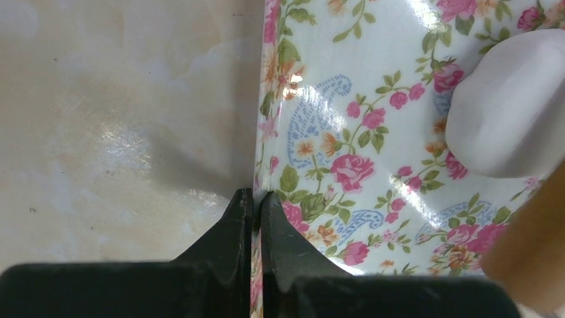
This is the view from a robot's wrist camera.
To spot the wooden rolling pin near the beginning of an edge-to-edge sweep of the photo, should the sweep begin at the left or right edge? right
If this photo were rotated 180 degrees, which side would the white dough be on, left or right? left
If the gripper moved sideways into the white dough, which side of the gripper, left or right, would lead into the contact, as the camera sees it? right
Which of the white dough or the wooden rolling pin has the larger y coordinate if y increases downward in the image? the wooden rolling pin
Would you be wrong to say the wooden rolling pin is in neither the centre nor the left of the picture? no
